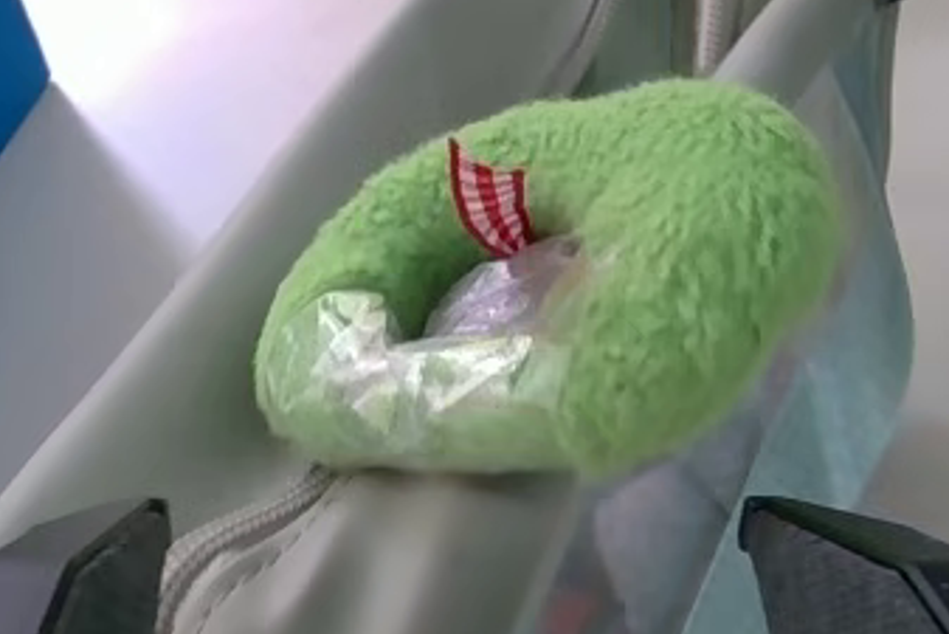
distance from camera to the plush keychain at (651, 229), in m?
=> 0.103 m
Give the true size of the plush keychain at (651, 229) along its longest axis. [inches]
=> 2.6 in
